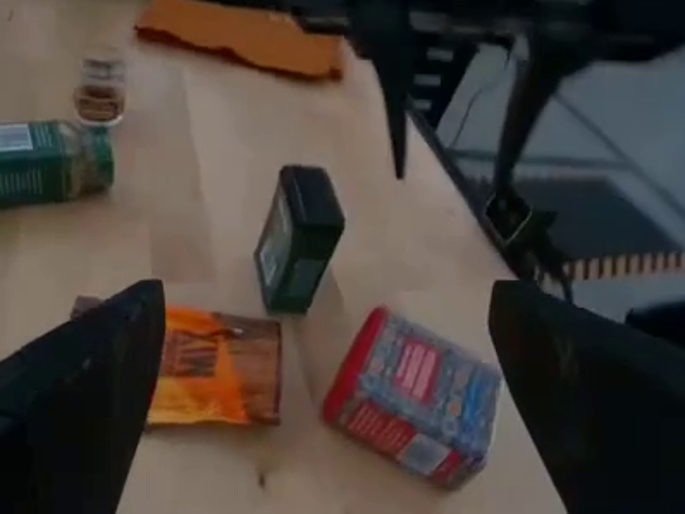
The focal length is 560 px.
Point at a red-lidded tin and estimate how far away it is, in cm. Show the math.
Location: (410, 401)
Opposite edges: (345, 361), (491, 438)
Span in pixels = √((491 - 345)² + (438 - 361)²) = 165 px
Physical span ≈ 8.2 cm
Depth = focal length · physical span / span in pixels = 560 · 8.2 / 165 = 27.8 cm
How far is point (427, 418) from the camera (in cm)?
28.2
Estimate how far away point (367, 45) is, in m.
0.275
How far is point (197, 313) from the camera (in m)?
0.329
